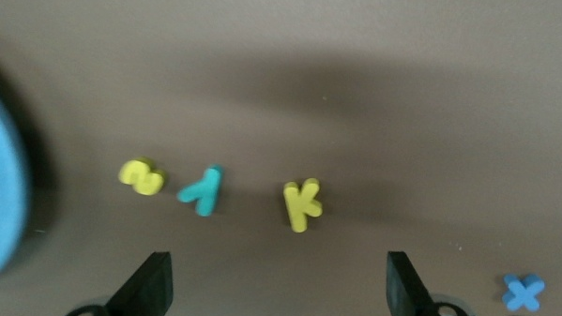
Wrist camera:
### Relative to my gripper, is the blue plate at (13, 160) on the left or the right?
Left.

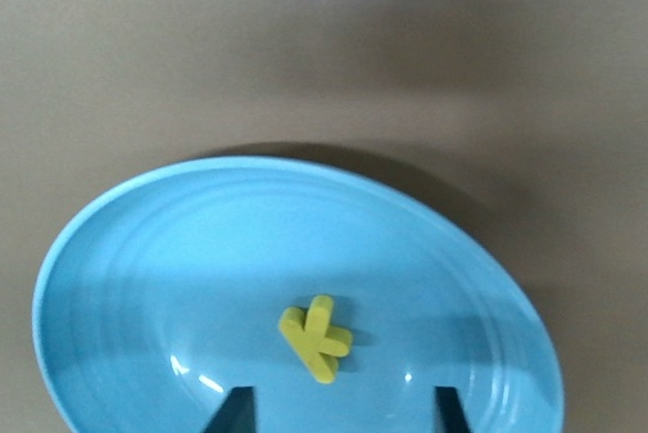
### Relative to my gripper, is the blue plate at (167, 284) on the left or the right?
Left.

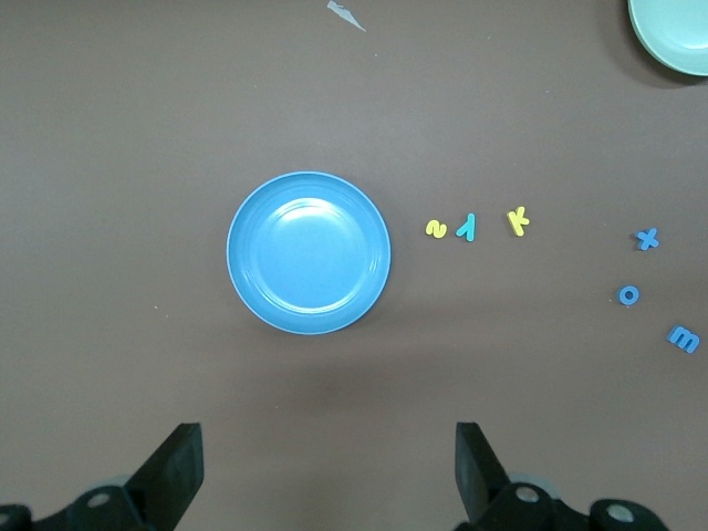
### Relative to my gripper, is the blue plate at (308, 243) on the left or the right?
Left.

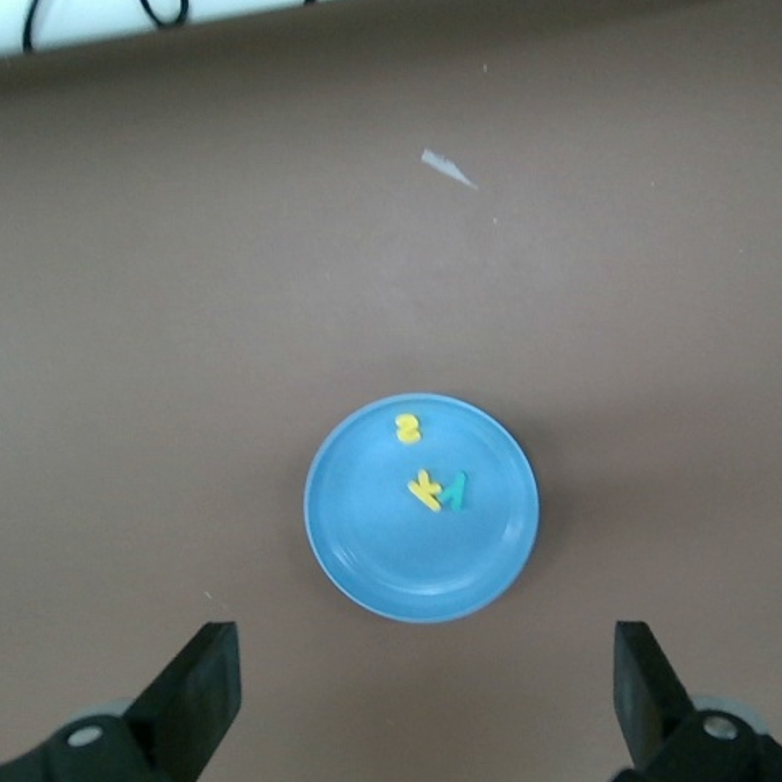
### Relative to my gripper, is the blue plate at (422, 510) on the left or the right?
Left.

